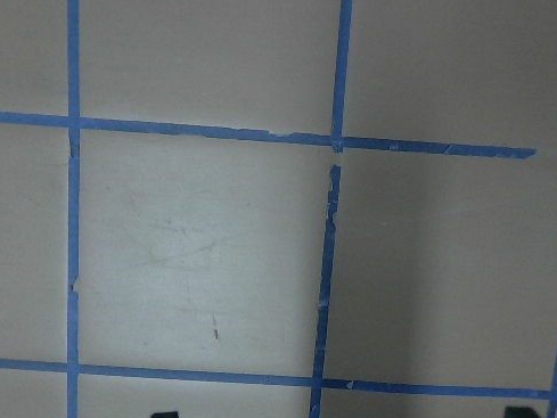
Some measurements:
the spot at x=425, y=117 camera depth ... 48 cm.
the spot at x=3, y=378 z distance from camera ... 52 cm.
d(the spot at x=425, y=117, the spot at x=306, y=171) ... 12 cm.
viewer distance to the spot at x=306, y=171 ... 49 cm.
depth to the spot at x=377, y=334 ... 51 cm.
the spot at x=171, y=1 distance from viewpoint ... 48 cm.
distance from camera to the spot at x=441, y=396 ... 52 cm.
